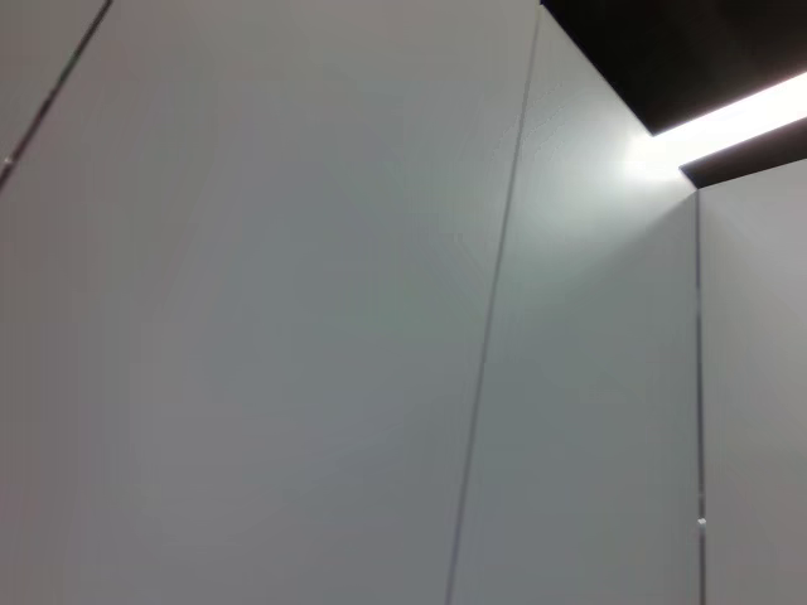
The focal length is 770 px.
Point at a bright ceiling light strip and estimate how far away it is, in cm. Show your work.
Location: (769, 110)
Opposite edges: (727, 106), (742, 141)
Span in pixels = √((742 − 727)² + (141 − 106)²) = 38 px
Physical span ≈ 15.8 cm
Depth = focal length × physical span ÷ span in pixels = 770 × 15.8 ÷ 38 = 320.2 cm
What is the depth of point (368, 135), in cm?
66.3
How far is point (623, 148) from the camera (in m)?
1.041
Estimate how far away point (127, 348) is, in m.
0.459
